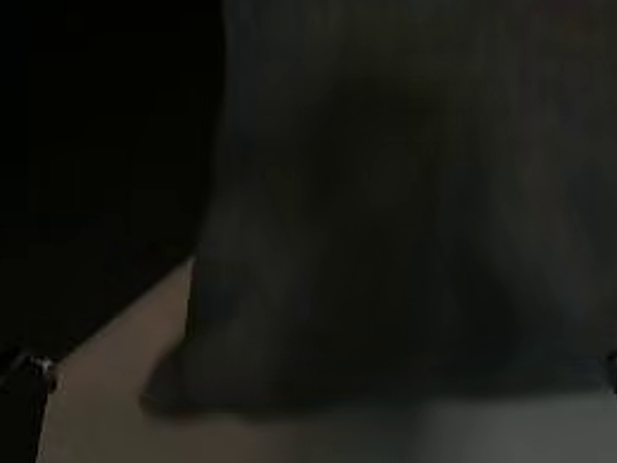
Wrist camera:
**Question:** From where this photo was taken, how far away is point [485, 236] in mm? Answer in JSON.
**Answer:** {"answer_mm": 258}

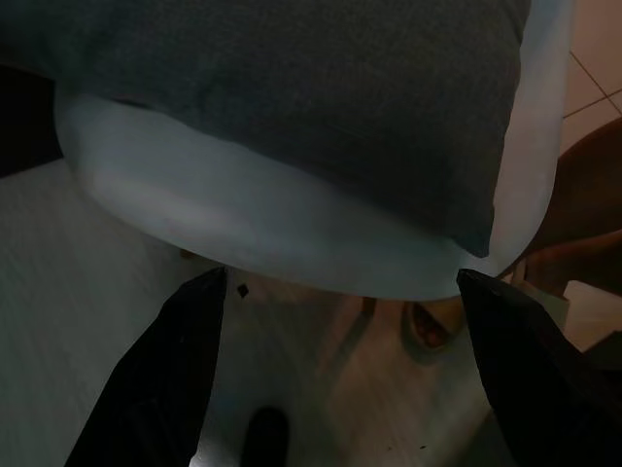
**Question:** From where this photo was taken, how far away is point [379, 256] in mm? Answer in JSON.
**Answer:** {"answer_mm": 317}

